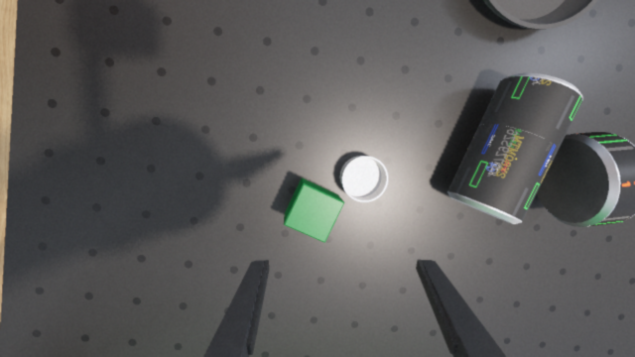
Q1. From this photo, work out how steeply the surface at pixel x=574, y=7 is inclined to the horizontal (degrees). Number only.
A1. 62

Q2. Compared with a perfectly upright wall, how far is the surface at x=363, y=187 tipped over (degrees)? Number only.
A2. 90

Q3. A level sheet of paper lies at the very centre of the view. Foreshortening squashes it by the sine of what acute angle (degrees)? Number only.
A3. 81

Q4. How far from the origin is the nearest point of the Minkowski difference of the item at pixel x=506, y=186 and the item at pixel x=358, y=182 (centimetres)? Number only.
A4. 5.9

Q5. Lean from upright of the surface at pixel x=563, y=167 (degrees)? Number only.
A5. 0

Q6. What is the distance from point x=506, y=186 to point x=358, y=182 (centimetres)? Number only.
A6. 12.6

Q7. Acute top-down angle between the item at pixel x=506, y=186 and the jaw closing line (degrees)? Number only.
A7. 66

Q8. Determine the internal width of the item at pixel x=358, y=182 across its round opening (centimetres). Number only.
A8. 4.1

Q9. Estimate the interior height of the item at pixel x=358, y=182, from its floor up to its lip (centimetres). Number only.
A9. 1.6

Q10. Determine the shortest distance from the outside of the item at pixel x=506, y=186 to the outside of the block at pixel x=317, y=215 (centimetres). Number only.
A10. 10.2

